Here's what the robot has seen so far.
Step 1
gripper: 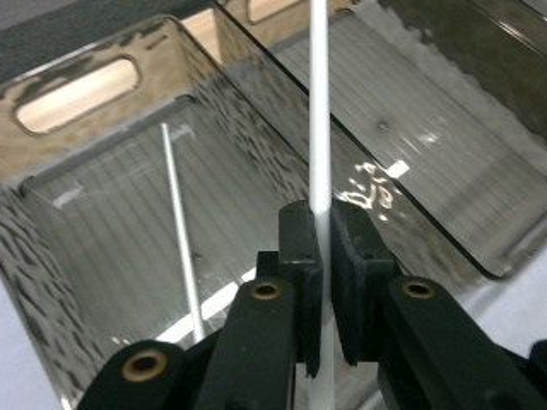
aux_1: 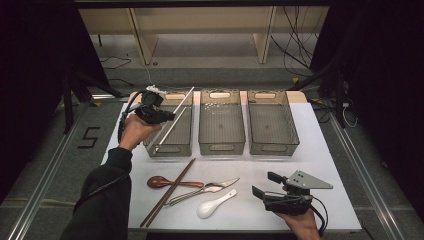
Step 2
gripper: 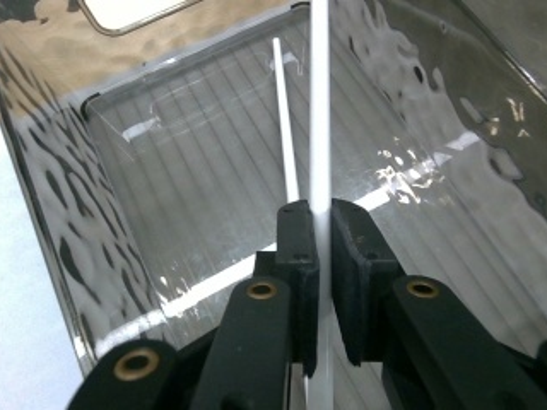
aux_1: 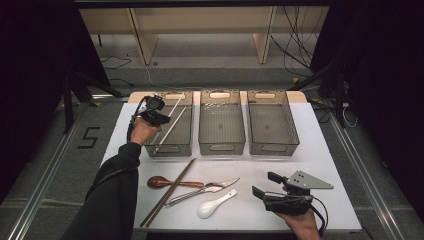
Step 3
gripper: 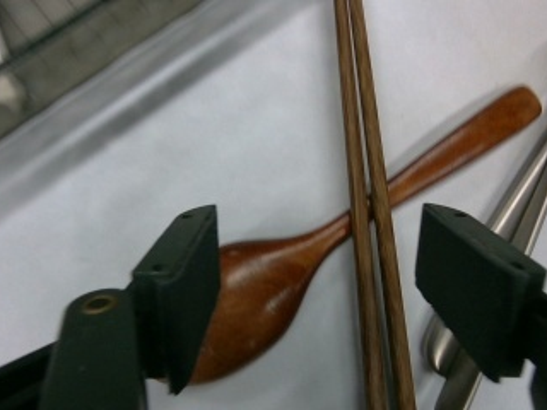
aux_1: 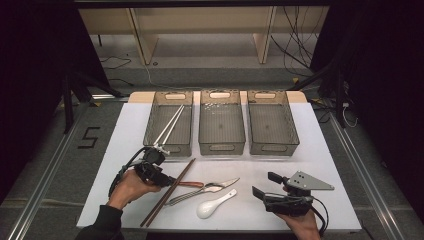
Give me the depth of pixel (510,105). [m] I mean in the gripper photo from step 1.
0.288 m

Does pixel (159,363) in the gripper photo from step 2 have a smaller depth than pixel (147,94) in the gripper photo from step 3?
Yes

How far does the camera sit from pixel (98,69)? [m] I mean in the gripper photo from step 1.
0.251 m

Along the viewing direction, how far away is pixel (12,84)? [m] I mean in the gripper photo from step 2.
0.137 m

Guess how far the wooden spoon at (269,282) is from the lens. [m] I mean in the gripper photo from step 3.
0.131 m

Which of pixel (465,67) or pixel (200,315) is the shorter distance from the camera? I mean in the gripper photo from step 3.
Pixel (200,315)

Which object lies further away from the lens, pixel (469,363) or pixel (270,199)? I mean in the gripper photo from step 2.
Pixel (270,199)

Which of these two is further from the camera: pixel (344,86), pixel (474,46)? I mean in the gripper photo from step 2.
Pixel (344,86)

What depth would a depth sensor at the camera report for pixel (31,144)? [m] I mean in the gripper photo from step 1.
0.263 m

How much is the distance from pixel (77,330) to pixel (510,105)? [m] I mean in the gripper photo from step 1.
0.344 m

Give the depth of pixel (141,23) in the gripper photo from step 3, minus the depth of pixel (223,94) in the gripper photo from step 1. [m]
-0.122 m

